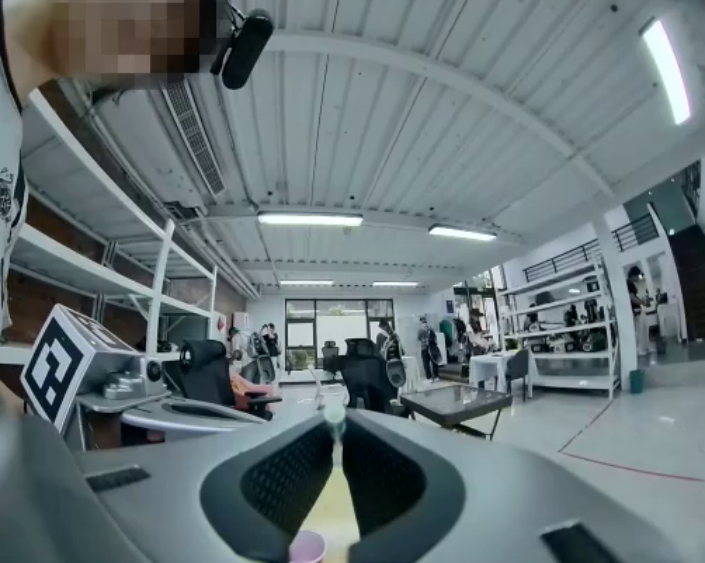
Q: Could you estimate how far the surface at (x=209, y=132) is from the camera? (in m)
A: approx. 1.391 metres
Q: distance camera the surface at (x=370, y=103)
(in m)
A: approx. 1.386 metres
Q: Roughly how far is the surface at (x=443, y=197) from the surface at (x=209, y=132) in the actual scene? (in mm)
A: approx. 2610 millimetres
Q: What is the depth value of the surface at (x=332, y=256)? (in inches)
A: approx. 158.5 inches
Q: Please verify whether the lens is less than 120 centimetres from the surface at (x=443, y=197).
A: no
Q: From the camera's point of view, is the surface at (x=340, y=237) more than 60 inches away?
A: yes
